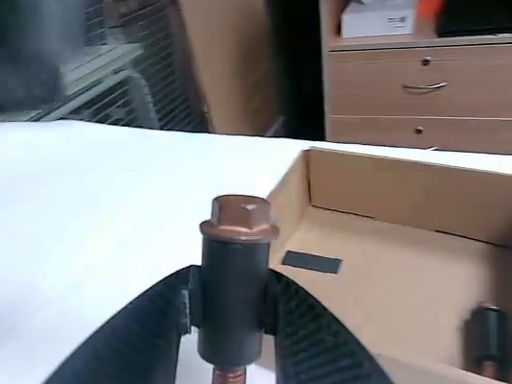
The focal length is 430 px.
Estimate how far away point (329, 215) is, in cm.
42.4
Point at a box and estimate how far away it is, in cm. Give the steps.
Position in the image: (391, 16)
Edges: (342, 15), (416, 11)
Span in the image = √((416 - 342)² + (15 - 11)²) = 74 px
Physical span ≈ 22.4 cm
Distance = focal length × physical span / span in the image = 430 × 22.4 / 74 = 130.2 cm
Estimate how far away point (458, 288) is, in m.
0.325
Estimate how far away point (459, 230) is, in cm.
37.0
